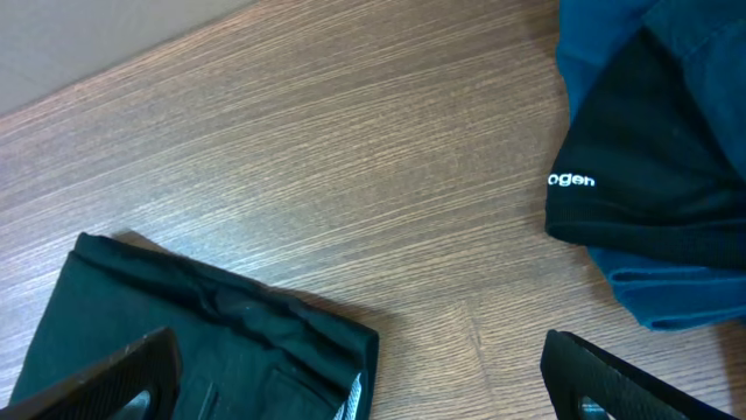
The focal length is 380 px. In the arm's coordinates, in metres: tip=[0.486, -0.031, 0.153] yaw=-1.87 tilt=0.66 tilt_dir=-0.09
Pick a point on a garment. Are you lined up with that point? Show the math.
Garment: at (278, 357)
Spot straight below the gripper: (409, 311)
Gap right in the image ≈ -0.089 m
Gap up in the image ≈ -0.031 m
Image right, in the arm's axes = (cos(yaw), sin(yaw)) = (cos(-1.87), sin(-1.87)) = (-0.295, -0.956)
Image up, in the arm's axes = (-sin(yaw), cos(yaw)) = (0.956, -0.295)
Move = gap right × image right + gap up × image up = -0.089 × (-0.295, -0.956) + (-0.031) × (0.956, -0.295) = (-0.003, 0.094) m
Target = tip + move = (0.486, -0.031) + (-0.003, 0.094) = (0.483, 0.063) m
Length of the move = √((-0.003)² + 0.094²) = 0.094 m
Lined up (within 0.02 m)? 0.094 ≥ 0.02, so no
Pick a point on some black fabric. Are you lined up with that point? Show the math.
Black fabric: at (659, 208)
Spot straight below the gripper: (409, 311)
Gap right in the image ≈ 0.149 m
Gap up in the image ≈ 0.062 m
Image right, in the arm's axes = (cos(yaw), sin(yaw)) = (cos(-1.87), sin(-1.87)) = (-0.295, -0.956)
Image up, in the arm's axes = (-sin(yaw), cos(yaw)) = (0.956, -0.295)
Move = gap right × image right + gap up × image up = 0.149 × (-0.295, -0.956) + 0.062 × (0.956, -0.295) = (0.015, -0.161) m
Target = tip + move = (0.486, -0.031) + (0.015, -0.161) = (0.501, -0.192) m
Length of the move = √(0.015² + (-0.161)²) = 0.162 m
Lined up (within 0.02 m)? 0.162 ≥ 0.02, so no
